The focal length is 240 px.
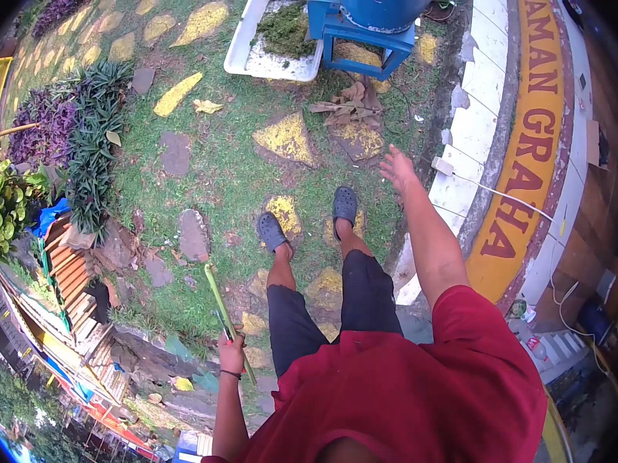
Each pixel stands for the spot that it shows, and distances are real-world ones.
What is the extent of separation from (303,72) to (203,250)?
3.777 feet

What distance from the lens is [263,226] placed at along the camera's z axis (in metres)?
1.16

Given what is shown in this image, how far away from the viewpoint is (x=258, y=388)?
1.84m

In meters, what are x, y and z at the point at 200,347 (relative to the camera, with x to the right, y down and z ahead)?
(-0.879, 0.936, 1.611)

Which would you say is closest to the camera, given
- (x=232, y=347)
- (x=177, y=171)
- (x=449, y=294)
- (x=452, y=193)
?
(x=449, y=294)

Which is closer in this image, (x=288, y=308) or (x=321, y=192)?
(x=288, y=308)

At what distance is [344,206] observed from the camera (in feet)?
3.76

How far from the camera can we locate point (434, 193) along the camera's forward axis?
3.399ft

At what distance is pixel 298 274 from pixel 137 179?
116.7 cm

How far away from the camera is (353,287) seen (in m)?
0.67

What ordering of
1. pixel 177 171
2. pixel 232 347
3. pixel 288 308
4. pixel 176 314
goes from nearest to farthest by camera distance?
pixel 232 347 → pixel 288 308 → pixel 177 171 → pixel 176 314

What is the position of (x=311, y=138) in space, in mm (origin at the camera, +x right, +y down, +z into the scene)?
(13, -446, 1084)

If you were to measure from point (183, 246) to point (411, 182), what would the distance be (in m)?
1.35

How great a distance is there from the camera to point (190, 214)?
1.24 metres

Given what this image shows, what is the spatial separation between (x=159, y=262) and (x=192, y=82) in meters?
1.25

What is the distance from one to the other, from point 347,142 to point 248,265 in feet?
2.78

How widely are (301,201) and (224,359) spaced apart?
0.87 m

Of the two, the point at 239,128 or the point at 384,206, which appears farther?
the point at 384,206

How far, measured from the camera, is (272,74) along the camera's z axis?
0.98 meters

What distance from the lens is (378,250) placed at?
51.02 inches

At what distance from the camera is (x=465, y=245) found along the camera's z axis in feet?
3.70

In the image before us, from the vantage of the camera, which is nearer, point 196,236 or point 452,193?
point 452,193

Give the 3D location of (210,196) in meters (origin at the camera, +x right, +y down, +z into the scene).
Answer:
(-0.542, -0.193, 1.222)
